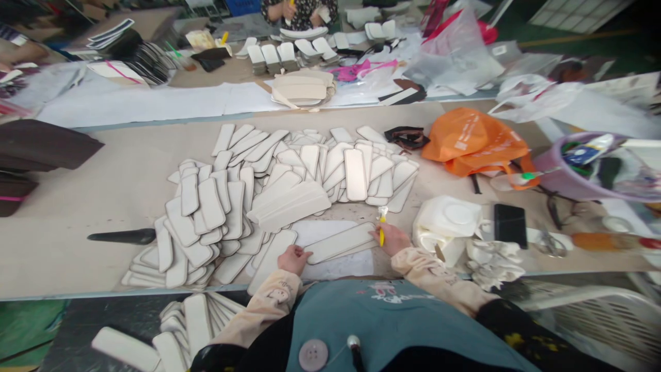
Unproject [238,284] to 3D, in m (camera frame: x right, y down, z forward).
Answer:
(-0.257, 0.365, 0.471)

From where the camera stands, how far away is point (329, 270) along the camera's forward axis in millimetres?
476

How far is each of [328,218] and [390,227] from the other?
201mm

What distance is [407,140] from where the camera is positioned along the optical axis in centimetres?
64.0

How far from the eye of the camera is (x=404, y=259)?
0.371 m

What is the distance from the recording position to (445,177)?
582 millimetres

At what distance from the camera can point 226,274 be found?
48.1 cm

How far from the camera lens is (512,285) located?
70.2cm

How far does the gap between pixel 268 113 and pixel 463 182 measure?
36.71 inches

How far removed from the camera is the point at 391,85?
805 mm

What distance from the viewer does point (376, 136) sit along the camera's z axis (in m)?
0.676

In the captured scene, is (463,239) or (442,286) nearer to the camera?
(442,286)

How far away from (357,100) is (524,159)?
2.369 ft

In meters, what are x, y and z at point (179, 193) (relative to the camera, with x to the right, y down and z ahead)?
(-0.539, 0.014, 0.590)

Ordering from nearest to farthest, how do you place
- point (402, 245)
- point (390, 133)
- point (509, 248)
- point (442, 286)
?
point (442, 286), point (402, 245), point (509, 248), point (390, 133)

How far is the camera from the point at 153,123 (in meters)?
0.812

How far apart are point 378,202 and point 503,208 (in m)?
0.428

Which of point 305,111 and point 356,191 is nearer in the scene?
point 356,191

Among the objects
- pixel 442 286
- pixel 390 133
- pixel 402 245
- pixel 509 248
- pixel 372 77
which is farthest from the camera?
pixel 372 77

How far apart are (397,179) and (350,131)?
0.344m

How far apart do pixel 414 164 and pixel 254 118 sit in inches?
30.52

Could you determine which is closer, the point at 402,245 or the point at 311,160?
the point at 402,245

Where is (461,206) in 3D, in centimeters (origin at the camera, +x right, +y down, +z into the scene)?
(36.2, 5.5, 42.4)
